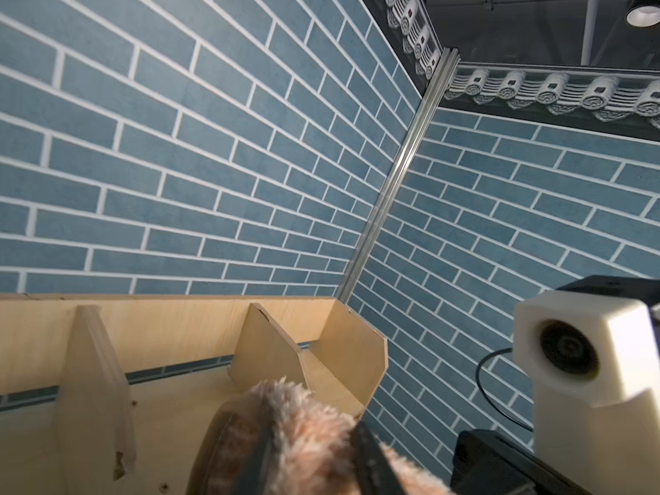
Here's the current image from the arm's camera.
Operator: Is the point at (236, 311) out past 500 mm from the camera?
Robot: no
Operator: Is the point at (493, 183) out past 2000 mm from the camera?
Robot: no
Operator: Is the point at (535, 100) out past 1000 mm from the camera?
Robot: no
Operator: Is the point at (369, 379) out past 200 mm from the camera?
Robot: yes
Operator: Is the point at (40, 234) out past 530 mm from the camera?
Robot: no
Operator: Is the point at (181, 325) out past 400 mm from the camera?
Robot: no
